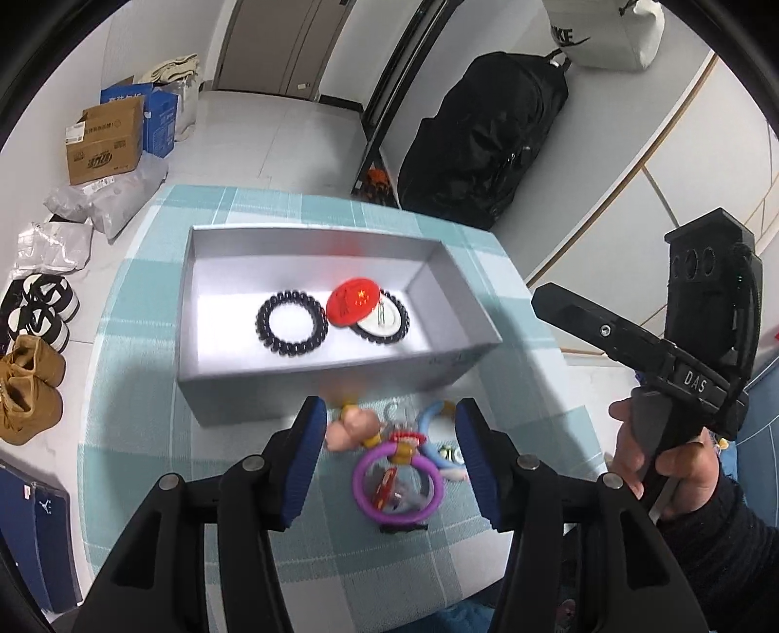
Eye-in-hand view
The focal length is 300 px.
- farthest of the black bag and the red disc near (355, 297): the black bag
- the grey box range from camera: 10.7 cm
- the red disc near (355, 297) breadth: 4.3 cm
